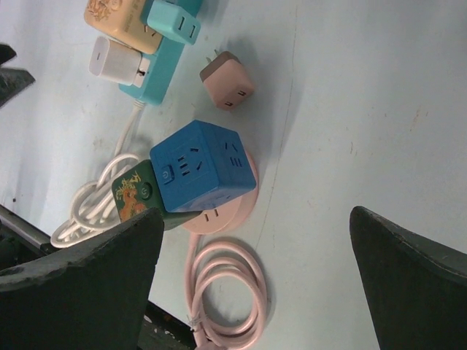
Sideways bump of the white plug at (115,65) with the gripper: leading edge is right or left, camera view?
Answer: Left
Reading across the image the way English is read, which one comes later, the blue cube socket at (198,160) or the white plug?
Answer: The blue cube socket
Scanning the photo bottom row first and moving up, which gets encountered earlier, the blue cube socket or the white plug?
Answer: The blue cube socket
To get the blue cube socket farther from the gripper, should someone slide it left or right in the camera image?
Answer: Left
